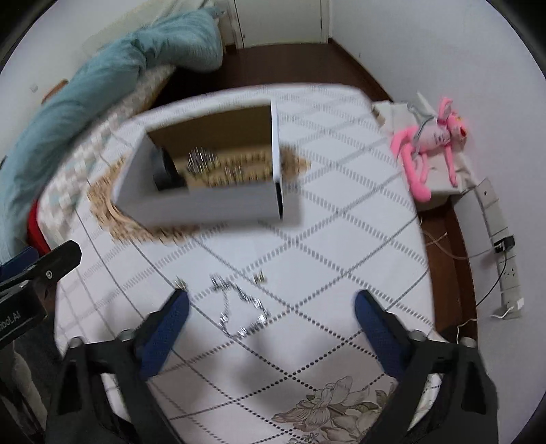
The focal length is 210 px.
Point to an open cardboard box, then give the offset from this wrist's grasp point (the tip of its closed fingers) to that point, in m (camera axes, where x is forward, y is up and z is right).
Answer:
(204, 205), offset (0.065, 0.063, -0.065)

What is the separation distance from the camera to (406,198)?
0.225 metres

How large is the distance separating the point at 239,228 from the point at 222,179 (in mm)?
71

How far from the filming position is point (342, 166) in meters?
0.251

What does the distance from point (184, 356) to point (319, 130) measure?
0.341m

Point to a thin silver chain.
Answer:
[260,319]

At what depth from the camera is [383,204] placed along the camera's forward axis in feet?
0.739

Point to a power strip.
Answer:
[505, 259]

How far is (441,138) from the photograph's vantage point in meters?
0.478

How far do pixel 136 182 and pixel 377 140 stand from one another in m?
0.338

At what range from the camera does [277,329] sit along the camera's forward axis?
18.6 cm

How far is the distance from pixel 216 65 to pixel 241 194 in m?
1.356

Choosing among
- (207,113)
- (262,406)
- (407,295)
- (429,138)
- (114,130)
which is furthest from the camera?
(429,138)

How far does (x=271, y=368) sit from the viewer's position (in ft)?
0.562

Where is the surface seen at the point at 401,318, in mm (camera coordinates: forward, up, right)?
(174, -89, 134)

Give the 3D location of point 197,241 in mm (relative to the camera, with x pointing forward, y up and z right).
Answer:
(230, -11, -85)

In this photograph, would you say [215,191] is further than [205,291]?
No

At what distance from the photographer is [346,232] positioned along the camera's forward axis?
0.714 feet

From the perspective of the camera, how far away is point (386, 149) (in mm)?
259

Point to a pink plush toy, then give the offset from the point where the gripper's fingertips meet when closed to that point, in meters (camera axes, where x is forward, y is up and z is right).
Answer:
(429, 136), offset (0.371, 0.355, 0.527)

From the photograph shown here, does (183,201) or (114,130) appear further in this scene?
(114,130)
